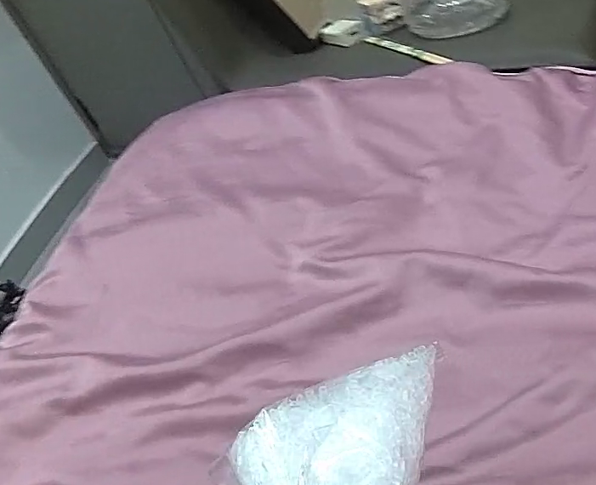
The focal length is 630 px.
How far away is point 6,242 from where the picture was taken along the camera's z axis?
1.483m

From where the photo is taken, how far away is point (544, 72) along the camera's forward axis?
0.466 m

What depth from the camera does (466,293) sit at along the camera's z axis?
1.165 ft

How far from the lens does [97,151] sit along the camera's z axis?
170.4 cm

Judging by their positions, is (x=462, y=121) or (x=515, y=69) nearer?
(x=462, y=121)

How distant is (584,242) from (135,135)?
1453 millimetres

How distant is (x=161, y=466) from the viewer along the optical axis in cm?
36.0

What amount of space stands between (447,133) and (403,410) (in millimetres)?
356

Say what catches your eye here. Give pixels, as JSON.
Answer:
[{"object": "clear bubble-wrap bag", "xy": [341, 472]}]

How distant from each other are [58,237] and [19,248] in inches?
4.36

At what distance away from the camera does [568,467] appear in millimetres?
257

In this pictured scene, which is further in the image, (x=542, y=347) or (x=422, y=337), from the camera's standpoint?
(x=422, y=337)

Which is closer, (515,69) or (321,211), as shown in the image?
(321,211)

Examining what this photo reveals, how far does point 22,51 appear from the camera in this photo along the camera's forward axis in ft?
4.887

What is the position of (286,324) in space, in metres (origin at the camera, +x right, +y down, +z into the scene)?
(-0.007, 0.050, 0.391)

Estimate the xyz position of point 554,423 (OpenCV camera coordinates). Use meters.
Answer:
(0.123, 0.083, 0.276)

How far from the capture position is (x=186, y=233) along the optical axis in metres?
0.504

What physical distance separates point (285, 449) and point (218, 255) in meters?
0.334
